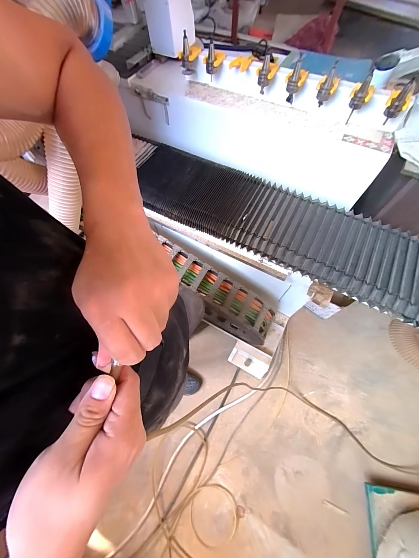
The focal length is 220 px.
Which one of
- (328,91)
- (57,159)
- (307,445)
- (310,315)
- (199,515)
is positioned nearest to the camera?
(57,159)

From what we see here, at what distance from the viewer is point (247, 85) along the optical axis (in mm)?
1064

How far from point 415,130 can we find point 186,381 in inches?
62.54

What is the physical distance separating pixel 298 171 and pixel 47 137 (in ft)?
3.554

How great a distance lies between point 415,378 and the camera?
1.363 metres

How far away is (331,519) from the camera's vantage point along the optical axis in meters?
1.140

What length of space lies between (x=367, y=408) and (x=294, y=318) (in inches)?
24.74

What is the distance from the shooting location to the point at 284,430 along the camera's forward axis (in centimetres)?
129.1

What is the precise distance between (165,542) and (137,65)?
8.038ft

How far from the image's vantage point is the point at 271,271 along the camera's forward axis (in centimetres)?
96.0

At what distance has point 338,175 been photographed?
1.028m

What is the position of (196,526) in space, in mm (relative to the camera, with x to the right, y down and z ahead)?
(-63, 1177, 1093)

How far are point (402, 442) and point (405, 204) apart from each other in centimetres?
130.7

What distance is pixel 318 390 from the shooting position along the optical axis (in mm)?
1340

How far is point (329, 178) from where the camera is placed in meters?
1.062

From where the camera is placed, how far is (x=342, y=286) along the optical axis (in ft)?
2.755

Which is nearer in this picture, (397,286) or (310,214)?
(397,286)

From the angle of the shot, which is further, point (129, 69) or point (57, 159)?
point (129, 69)

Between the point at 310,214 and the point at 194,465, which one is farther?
the point at 194,465

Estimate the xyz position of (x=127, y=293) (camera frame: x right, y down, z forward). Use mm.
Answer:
(-61, 11, 168)

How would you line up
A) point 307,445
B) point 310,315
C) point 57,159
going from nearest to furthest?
point 57,159
point 307,445
point 310,315

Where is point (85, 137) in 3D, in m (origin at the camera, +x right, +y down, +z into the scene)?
(-0.131, -0.151, 0.232)

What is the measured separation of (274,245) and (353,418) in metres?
1.159
